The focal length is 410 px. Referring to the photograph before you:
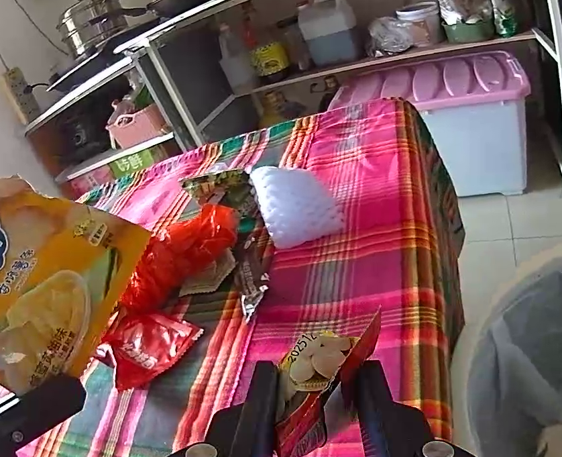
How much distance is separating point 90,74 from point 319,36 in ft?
2.357

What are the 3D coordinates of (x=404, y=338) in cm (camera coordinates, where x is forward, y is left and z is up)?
(20.8, -6.6, -5.8)

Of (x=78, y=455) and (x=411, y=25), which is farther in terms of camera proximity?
(x=411, y=25)

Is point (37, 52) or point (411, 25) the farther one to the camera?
point (37, 52)

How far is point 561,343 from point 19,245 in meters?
0.386

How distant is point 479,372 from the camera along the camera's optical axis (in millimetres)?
230

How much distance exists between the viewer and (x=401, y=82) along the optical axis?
107.1 centimetres

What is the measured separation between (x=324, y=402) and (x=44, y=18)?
192.4 centimetres

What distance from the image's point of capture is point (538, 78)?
3.497ft

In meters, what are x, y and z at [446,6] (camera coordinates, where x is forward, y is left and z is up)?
(0.934, -0.426, 0.612)

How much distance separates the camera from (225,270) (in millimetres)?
310

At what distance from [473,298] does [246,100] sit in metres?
1.024

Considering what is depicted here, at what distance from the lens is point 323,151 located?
16.89 inches

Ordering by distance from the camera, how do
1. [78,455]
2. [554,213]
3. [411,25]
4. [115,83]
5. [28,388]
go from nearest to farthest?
[28,388] < [78,455] < [554,213] < [411,25] < [115,83]

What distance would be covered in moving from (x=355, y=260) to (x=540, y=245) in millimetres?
795

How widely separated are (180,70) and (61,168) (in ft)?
2.364

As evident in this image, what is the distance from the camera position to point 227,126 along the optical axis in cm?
135.3

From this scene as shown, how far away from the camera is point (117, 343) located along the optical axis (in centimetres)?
30.4

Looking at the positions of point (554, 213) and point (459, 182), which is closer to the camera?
point (554, 213)

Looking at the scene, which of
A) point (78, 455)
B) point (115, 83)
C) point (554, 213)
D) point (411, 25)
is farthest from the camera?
point (115, 83)

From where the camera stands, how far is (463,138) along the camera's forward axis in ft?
3.092

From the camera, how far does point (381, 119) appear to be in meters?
0.445

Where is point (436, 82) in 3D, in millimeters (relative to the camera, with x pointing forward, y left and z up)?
(987, -398, 392)
